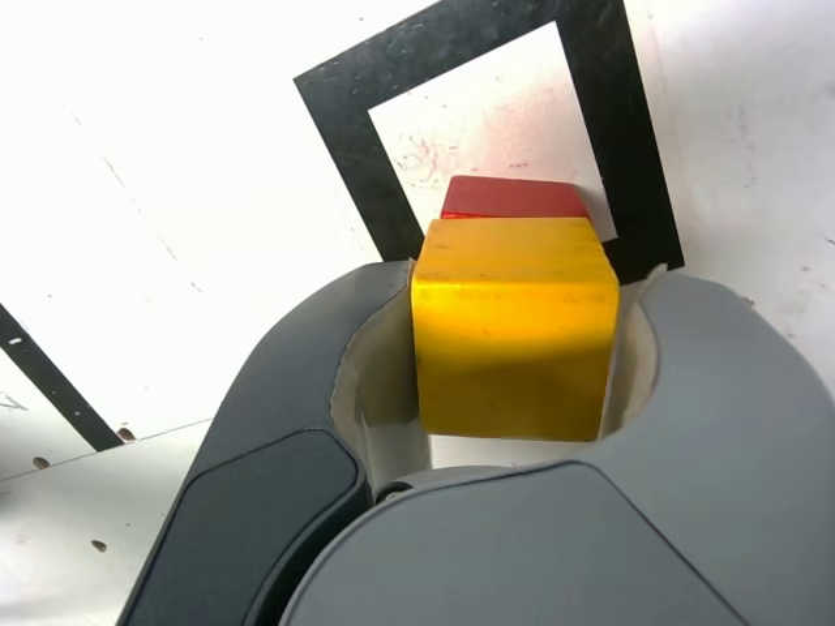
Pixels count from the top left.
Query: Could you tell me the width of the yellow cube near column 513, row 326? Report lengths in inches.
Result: about 1.5 in
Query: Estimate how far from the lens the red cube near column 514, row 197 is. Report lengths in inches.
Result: about 5.9 in
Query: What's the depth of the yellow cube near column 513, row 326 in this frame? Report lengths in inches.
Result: about 3.8 in
